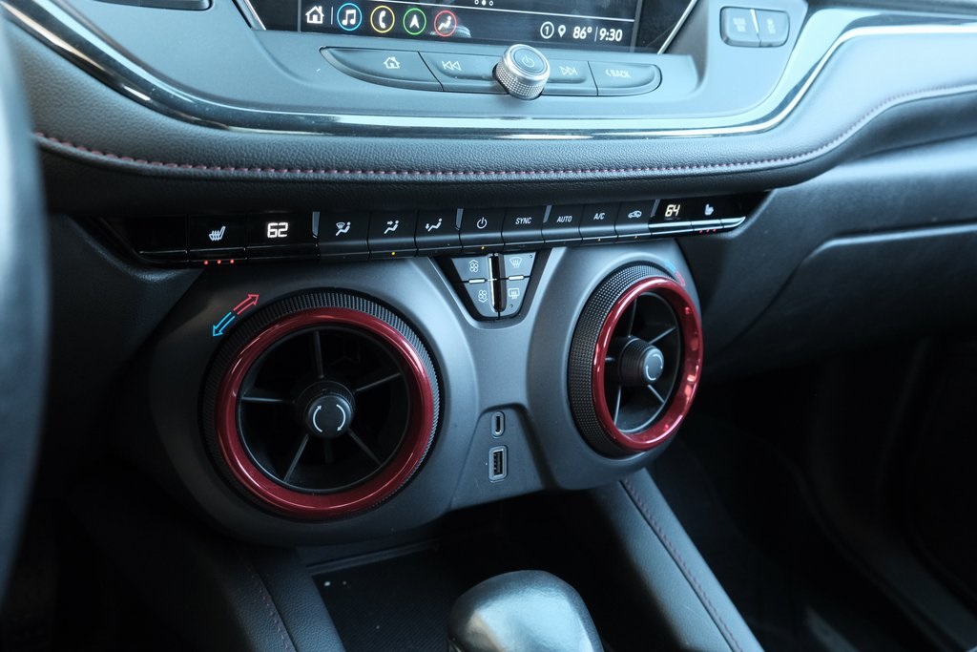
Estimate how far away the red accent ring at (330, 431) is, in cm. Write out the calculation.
Edge pixels: (212, 413), (438, 413)
Actual size ~ 10.0 cm
Apparent size = 438 - 212 = 226 px
Focal length ~ 840 px
Distance = focal length * actual size / apparent size = 840 * 10.0 / 226 = 37.2 cm
